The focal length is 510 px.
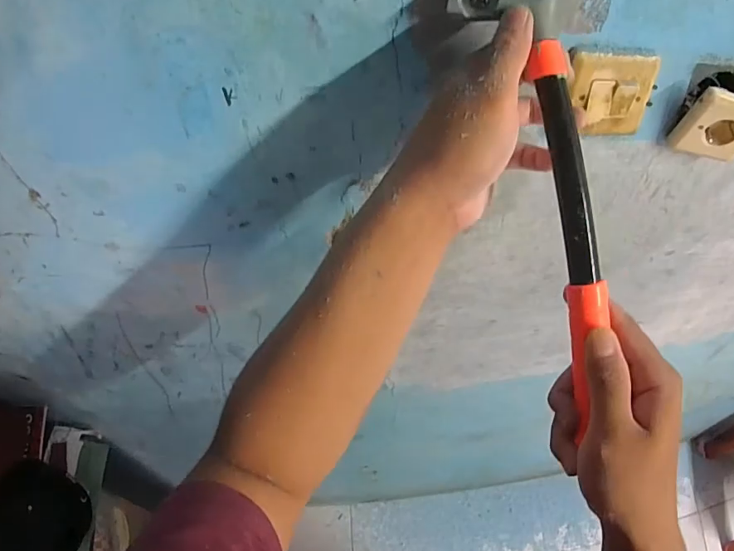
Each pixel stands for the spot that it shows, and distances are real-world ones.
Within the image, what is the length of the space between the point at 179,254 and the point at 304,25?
26.5 cm

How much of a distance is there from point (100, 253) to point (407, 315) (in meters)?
0.329

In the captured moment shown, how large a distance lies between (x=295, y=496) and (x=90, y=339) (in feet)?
1.341

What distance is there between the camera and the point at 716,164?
16.70 inches

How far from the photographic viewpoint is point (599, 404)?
9.75 inches

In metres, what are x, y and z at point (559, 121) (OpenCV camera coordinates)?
(0.107, -0.084, 0.260)

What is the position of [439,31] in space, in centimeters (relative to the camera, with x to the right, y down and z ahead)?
(4.9, -15.9, 30.5)

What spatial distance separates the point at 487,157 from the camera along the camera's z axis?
255 mm

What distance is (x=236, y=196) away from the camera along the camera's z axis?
16.36 inches

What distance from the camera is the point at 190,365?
657mm

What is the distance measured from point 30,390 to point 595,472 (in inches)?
33.51

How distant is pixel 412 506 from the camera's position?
4.831ft

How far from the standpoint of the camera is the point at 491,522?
1453 millimetres

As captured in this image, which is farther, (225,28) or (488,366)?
(488,366)

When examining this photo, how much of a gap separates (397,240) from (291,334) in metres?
0.093

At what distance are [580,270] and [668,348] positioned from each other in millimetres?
636

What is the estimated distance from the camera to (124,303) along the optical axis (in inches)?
21.04

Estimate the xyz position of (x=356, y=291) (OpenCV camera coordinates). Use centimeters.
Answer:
(-0.6, 0.9, 29.4)

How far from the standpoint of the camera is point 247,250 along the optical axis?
0.473 meters
